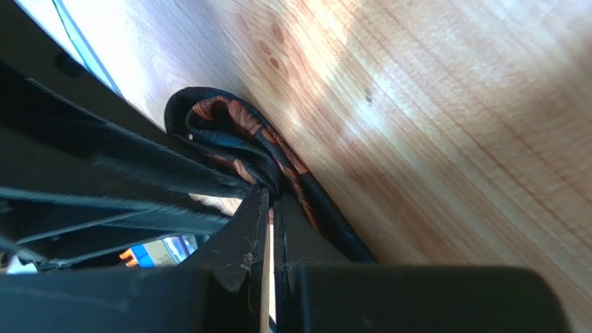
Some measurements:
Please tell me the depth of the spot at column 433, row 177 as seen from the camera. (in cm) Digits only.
8.8
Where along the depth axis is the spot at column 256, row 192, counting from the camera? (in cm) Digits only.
13.2
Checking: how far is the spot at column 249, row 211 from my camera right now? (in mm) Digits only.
113
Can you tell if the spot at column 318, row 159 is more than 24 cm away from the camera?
nope
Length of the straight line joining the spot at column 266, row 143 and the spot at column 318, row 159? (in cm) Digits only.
2.5
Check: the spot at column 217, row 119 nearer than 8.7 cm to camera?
nope
